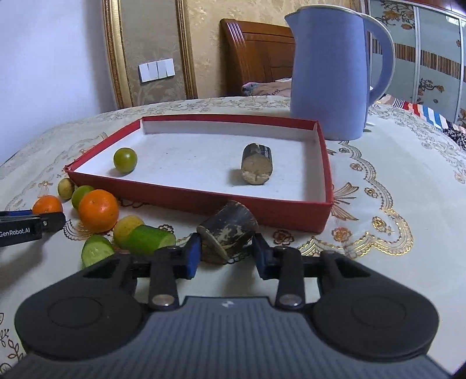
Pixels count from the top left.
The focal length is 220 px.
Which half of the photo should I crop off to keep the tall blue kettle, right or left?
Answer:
Left
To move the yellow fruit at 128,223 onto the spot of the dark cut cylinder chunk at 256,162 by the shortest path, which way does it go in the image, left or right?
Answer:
Right
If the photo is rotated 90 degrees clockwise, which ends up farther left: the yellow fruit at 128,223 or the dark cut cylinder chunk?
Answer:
The yellow fruit
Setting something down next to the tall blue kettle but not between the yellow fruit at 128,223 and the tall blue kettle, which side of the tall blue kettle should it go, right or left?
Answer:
Right
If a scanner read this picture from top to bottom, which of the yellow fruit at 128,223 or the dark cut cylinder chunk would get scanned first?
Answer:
The dark cut cylinder chunk
